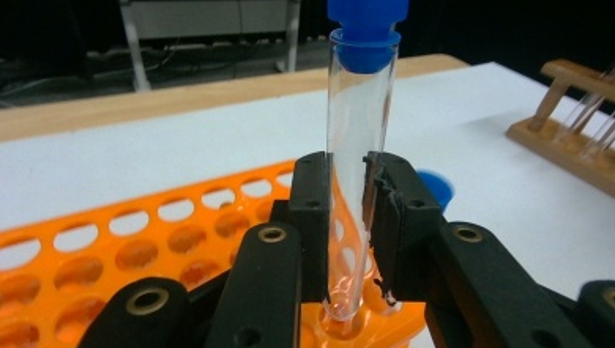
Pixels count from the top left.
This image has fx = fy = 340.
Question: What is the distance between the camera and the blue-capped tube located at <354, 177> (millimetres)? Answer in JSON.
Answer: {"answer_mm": 74}

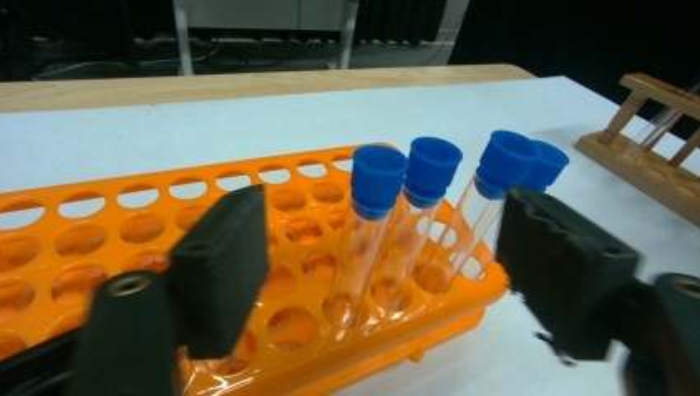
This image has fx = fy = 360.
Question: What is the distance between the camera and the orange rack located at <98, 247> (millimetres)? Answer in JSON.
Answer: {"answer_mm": 153}

